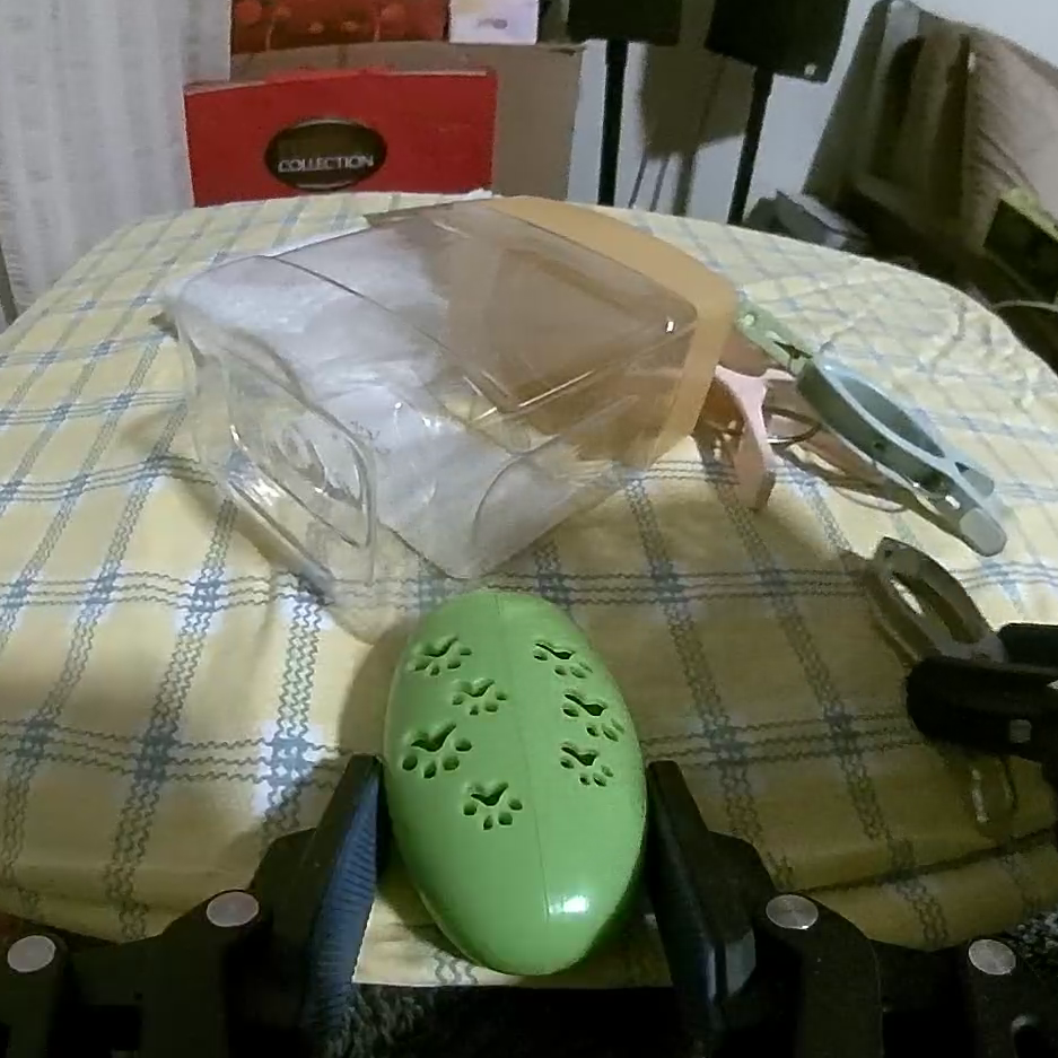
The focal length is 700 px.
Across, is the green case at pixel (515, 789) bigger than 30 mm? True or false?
True
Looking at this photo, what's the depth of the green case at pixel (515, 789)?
About 9.9 cm
